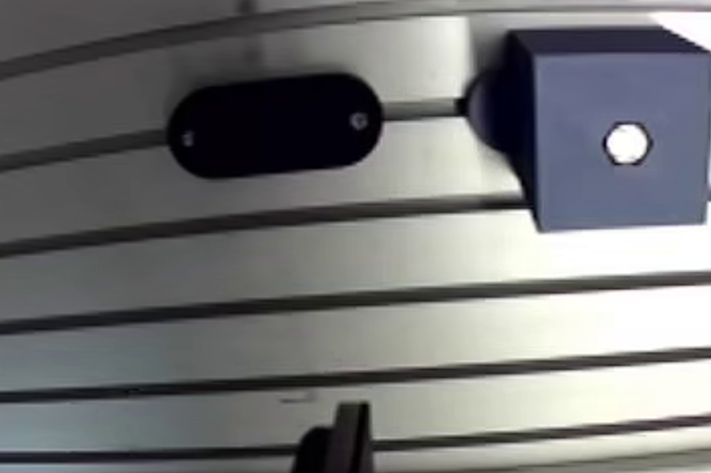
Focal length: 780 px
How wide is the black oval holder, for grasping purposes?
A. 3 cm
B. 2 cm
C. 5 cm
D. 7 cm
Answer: C. 5 cm
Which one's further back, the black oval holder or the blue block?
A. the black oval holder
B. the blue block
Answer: A. the black oval holder
